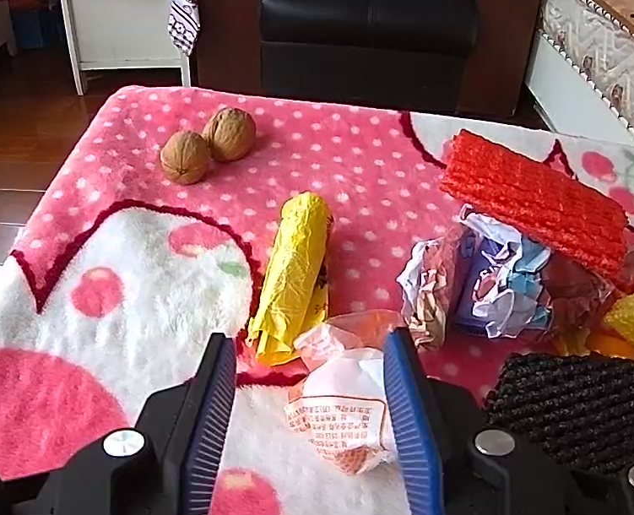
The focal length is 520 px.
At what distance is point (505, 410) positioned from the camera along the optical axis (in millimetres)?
195

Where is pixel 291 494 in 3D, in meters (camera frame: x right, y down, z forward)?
(-0.009, 0.092, 0.186)

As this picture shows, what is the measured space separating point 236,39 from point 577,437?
1272 mm

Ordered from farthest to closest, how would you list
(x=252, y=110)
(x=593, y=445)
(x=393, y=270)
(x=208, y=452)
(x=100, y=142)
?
(x=252, y=110) → (x=100, y=142) → (x=393, y=270) → (x=593, y=445) → (x=208, y=452)

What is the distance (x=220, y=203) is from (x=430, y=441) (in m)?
0.25

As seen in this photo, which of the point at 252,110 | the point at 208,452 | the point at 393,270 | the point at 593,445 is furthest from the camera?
the point at 252,110

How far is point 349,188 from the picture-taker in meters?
0.33

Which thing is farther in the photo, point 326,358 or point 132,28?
point 132,28

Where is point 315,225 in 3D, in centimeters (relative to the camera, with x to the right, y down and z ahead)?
(-0.1, -1.6, 26.1)

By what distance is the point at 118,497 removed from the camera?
0.225ft

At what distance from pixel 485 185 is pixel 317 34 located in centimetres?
112.7

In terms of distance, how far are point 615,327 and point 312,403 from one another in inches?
5.57

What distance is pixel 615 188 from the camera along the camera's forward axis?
1.102 ft

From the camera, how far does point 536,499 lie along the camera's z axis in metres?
0.07

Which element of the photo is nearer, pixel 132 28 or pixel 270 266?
pixel 270 266

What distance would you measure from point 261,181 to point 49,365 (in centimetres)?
17.3

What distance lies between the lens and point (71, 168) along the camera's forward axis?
0.31 m

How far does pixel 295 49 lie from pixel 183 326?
1143 millimetres

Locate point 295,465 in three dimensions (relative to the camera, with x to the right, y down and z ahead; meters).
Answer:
(-0.008, 0.083, 0.196)

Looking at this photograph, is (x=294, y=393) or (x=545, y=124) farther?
(x=545, y=124)

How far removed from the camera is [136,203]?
0.30m

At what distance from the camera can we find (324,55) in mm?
1248

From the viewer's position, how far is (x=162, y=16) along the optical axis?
4.081 ft
